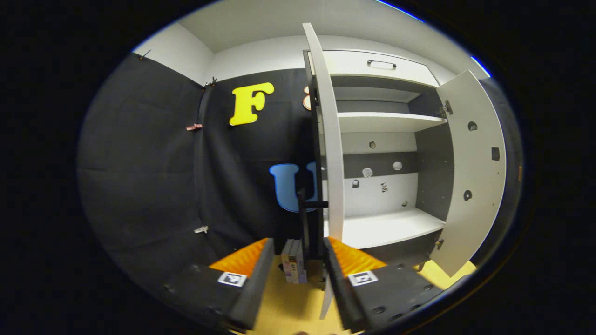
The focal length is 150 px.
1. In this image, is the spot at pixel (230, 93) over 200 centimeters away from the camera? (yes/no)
No.
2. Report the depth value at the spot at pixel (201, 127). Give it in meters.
0.768 meters.
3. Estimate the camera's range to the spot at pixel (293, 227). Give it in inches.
33.5 inches.
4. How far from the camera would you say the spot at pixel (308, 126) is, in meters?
0.792 meters.
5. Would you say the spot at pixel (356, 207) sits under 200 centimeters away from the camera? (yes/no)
Yes.
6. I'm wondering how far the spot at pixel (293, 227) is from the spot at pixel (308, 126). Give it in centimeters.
68.0 centimeters.
